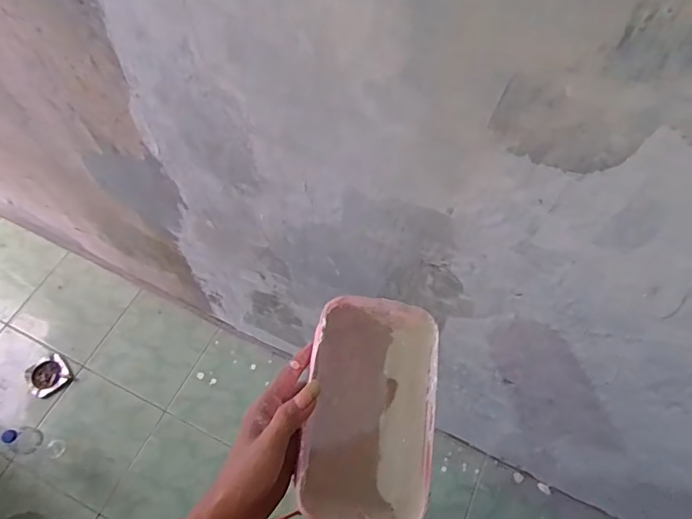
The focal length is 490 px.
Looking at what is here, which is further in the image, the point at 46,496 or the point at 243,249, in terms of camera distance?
the point at 46,496

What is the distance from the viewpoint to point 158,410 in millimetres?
1431

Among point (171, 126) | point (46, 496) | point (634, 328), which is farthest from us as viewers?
point (46, 496)

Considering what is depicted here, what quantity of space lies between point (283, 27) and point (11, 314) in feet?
4.93

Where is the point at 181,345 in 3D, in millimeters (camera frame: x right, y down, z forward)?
(-509, 268, 1514)

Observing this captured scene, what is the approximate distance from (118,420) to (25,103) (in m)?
0.89

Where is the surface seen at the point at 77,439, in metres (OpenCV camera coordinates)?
(-0.750, 0.504, 1.360)

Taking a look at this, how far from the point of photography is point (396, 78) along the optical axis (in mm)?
489

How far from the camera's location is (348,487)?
1.527ft

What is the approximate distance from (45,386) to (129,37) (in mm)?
1238

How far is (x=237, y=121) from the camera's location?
671 mm

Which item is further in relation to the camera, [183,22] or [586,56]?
[183,22]

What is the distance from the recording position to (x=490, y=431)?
4.075 ft

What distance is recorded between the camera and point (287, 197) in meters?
0.78

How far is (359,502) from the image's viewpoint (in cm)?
45.9

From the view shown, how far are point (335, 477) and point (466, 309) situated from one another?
410 mm

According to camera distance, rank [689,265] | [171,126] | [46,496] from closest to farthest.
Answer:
[689,265]
[171,126]
[46,496]

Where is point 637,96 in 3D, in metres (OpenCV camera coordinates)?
(0.232, -0.130, 0.393)

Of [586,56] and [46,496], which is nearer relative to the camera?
[586,56]

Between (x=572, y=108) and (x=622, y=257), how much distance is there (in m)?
0.20

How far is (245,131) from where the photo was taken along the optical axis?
2.241 ft

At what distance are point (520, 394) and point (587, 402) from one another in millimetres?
141

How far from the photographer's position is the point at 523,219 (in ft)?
1.84
